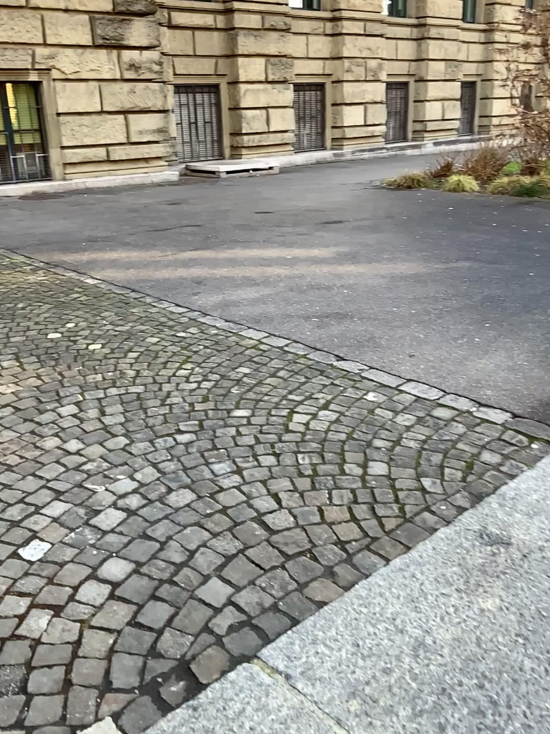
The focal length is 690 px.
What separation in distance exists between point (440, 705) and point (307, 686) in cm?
30

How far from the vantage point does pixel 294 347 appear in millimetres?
3806

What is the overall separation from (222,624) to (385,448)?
111cm

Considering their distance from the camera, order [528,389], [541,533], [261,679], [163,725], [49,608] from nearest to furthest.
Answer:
[163,725]
[261,679]
[49,608]
[541,533]
[528,389]

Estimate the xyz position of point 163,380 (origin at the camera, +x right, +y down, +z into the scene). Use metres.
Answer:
(-0.55, 0.06, 3.41)

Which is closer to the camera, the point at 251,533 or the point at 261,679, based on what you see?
the point at 261,679

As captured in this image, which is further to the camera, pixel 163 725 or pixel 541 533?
pixel 541 533

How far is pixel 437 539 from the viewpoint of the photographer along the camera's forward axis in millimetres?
2166

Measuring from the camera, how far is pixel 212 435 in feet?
9.40

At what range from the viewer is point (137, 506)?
237cm

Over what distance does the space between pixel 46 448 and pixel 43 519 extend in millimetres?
530

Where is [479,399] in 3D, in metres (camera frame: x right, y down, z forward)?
(0.91, 0.14, 3.10)

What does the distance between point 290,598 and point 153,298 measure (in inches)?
124

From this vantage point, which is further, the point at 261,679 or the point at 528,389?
the point at 528,389

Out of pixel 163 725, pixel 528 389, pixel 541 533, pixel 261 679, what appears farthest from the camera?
pixel 528 389

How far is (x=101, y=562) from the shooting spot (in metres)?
2.08

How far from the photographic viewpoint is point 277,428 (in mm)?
2903

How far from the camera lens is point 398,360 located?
3.58 metres

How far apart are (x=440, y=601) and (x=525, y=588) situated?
244 mm

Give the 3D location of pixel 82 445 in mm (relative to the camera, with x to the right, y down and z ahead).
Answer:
(-781, 316, 2796)

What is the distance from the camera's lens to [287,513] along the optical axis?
2330 millimetres

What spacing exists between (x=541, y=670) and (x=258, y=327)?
8.96 ft

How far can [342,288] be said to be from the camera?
195 inches
